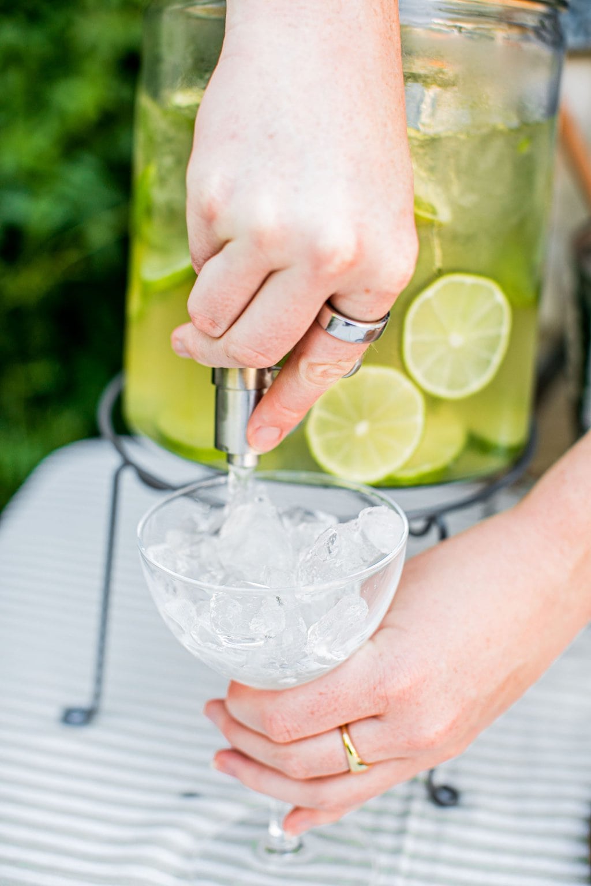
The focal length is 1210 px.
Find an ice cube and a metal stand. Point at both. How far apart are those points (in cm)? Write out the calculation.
Ice cube: pixel (255, 543), depth: about 45.3 cm
Metal stand: pixel (146, 477), depth: about 52.8 cm
Difference in the image plane: about 5.5 cm
Depth difference = 52.8 - 45.3 = 7.5 cm
Total distance = sqrt(difference in the image plane^2 + depth difference^2) = sqrt(5.5^2 + 7.5^2) = 9.3 cm
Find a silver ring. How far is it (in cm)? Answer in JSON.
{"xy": [350, 326], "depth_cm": 39.4}
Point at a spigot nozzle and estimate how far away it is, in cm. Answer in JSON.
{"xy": [238, 410], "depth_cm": 44.0}
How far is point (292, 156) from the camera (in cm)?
36.9
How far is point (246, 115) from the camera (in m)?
0.38
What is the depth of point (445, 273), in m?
0.50
